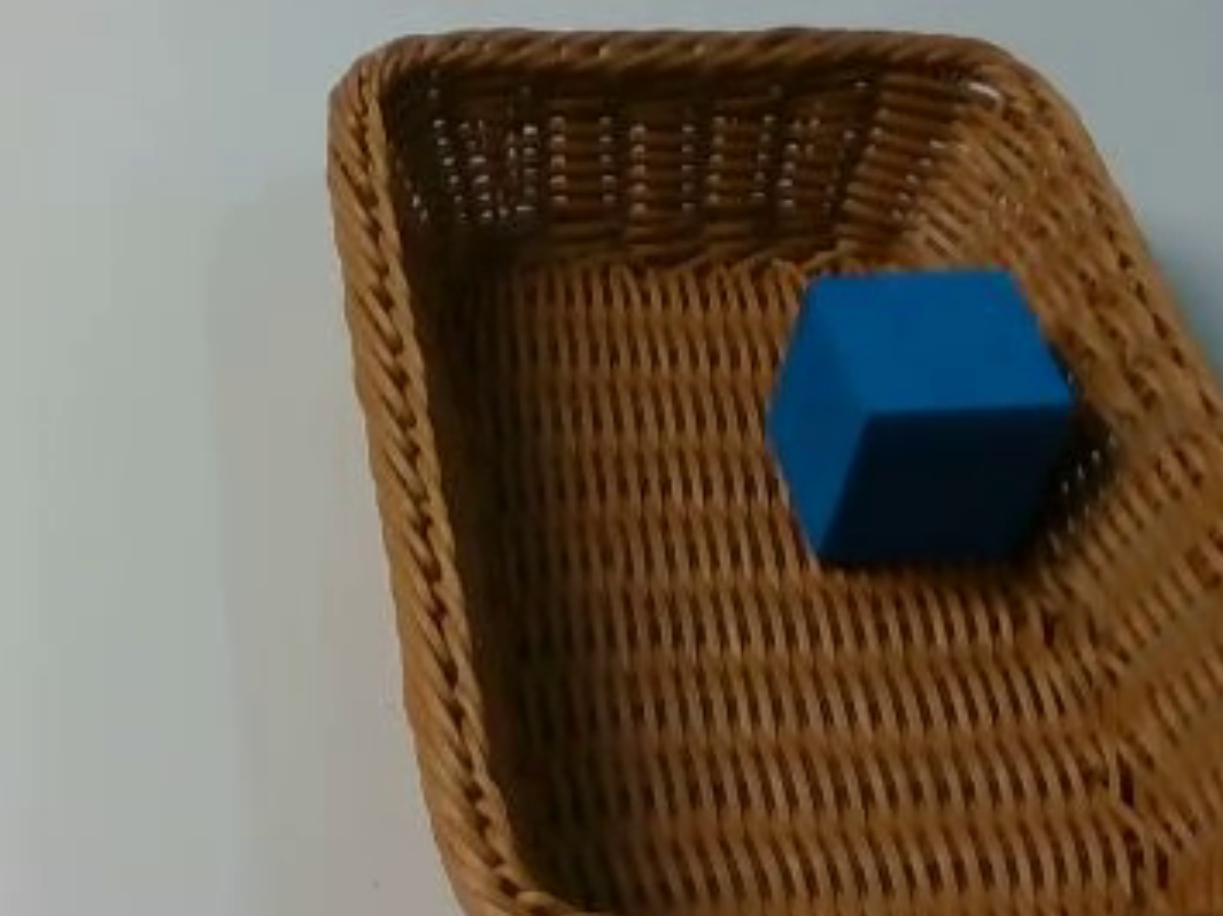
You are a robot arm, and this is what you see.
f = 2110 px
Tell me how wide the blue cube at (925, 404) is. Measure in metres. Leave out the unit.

0.076

